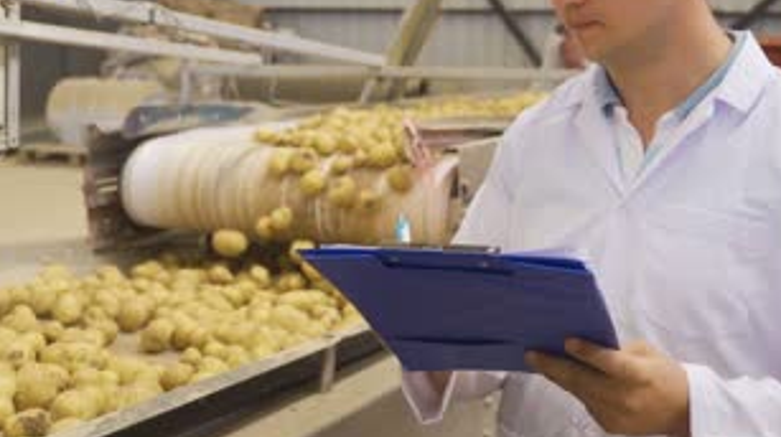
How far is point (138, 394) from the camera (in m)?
1.838
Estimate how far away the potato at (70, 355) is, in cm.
201.2
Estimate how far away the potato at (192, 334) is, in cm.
223.2
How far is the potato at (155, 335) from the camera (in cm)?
224.6
